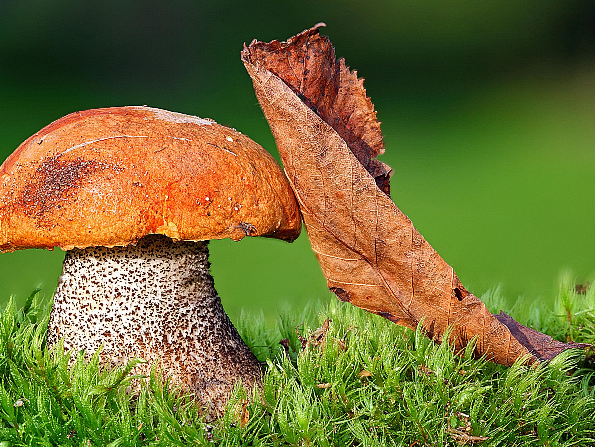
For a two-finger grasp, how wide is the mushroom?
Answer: about 6.0 cm
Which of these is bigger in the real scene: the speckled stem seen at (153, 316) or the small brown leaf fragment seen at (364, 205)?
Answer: the small brown leaf fragment
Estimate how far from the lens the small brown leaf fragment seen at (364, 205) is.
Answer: about 15.4 cm
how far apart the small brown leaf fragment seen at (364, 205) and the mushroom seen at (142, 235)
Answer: about 3.9 cm
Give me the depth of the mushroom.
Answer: about 15.0 cm
